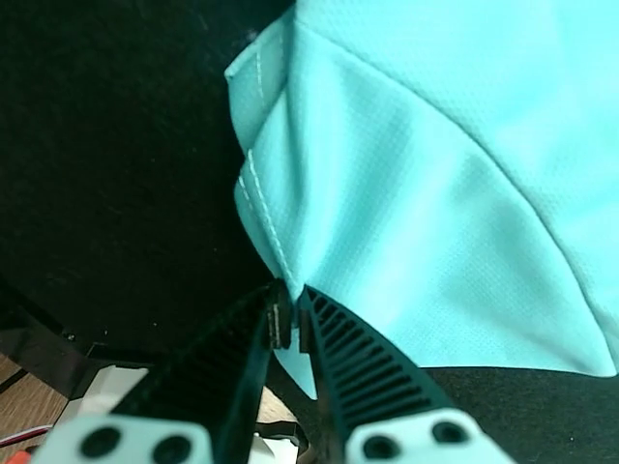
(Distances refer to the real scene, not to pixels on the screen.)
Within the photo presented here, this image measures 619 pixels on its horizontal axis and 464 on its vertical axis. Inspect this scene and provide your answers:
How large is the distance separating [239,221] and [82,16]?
69 millimetres

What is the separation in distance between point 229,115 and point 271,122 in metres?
0.01

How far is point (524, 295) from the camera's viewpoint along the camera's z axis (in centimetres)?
13.5

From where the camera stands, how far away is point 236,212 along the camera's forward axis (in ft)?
0.46

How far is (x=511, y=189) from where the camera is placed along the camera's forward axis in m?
0.12

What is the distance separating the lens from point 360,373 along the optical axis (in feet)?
0.30

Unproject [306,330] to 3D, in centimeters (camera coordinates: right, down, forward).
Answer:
(0.0, 2.8, 11.7)

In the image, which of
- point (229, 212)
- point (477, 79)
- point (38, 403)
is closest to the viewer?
point (477, 79)

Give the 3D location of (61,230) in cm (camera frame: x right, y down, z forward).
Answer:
(-8.2, 0.1, 14.9)

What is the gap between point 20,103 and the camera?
0.12 metres

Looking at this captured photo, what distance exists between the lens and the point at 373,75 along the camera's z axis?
0.10 metres

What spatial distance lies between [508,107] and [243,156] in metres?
0.07

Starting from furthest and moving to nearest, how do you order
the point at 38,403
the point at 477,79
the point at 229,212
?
1. the point at 38,403
2. the point at 229,212
3. the point at 477,79

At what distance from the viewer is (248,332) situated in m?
0.11

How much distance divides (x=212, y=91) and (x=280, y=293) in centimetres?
5.8

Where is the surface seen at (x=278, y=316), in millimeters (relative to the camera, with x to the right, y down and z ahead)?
(-7, 25, 120)

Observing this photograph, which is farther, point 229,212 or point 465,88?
point 229,212

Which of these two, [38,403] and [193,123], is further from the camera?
[38,403]

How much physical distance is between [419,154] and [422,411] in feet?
0.20

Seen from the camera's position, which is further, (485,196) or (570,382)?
(570,382)

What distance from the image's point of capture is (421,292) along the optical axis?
14.2 centimetres

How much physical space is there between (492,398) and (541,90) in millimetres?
128

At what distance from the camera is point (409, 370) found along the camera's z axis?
0.303ft
